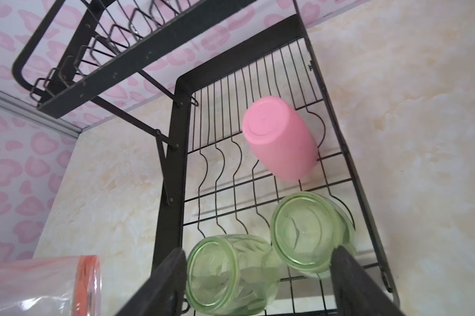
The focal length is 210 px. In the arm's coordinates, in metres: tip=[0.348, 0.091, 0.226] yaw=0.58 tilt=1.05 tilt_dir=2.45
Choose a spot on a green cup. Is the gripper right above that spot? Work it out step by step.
Green cup: at (311, 226)
Where the gripper would land: (311, 263)
Offset right in the image ≈ 0.004 m
Offset up in the image ≈ 0.026 m
Image right, in the arm's axes = (cos(yaw), sin(yaw)) = (cos(0.58), sin(0.58)) = (0.836, 0.548)
Image up, in the arm's axes = (-sin(yaw), cos(yaw)) = (-0.548, 0.836)
Move = offset right × image right + offset up × image up = 0.004 × (0.836, 0.548) + 0.026 × (-0.548, 0.836) = (-0.011, 0.024) m
Target = tip + move = (0.348, 0.091) + (-0.011, 0.024) = (0.337, 0.115) m
Distance to move = √((-0.011)² + 0.024²) = 0.026 m
Lined up (within 0.02 m)? 0.026 ≥ 0.02, so no
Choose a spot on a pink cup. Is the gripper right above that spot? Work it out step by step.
Pink cup: at (275, 130)
Where the gripper would land: (311, 263)
Offset right in the image ≈ -0.019 m
Offset up in the image ≈ 0.115 m
Image right, in the arm's axes = (cos(yaw), sin(yaw)) = (cos(0.58), sin(0.58)) = (0.836, 0.548)
Image up, in the arm's axes = (-sin(yaw), cos(yaw)) = (-0.548, 0.836)
Move = offset right × image right + offset up × image up = -0.019 × (0.836, 0.548) + 0.115 × (-0.548, 0.836) = (-0.079, 0.086) m
Target = tip + move = (0.348, 0.091) + (-0.079, 0.086) = (0.269, 0.177) m
Distance to move = √((-0.079)² + 0.086²) = 0.117 m
Lined up (within 0.02 m)? 0.117 ≥ 0.02, so no
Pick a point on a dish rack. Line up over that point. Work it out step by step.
Dish rack: at (246, 69)
Where the gripper would land: (311, 263)
Offset right in the image ≈ -0.120 m
Offset up in the image ≈ 0.350 m
Image right, in the arm's axes = (cos(yaw), sin(yaw)) = (cos(0.58), sin(0.58)) = (0.836, 0.548)
Image up, in the arm's axes = (-sin(yaw), cos(yaw)) = (-0.548, 0.836)
Move = offset right × image right + offset up × image up = -0.120 × (0.836, 0.548) + 0.350 × (-0.548, 0.836) = (-0.292, 0.227) m
Target = tip + move = (0.348, 0.091) + (-0.292, 0.227) = (0.056, 0.318) m
Distance to move = √((-0.292)² + 0.227²) = 0.370 m
Lined up to begin with (within 0.02 m)? 0.370 ≥ 0.02, so no
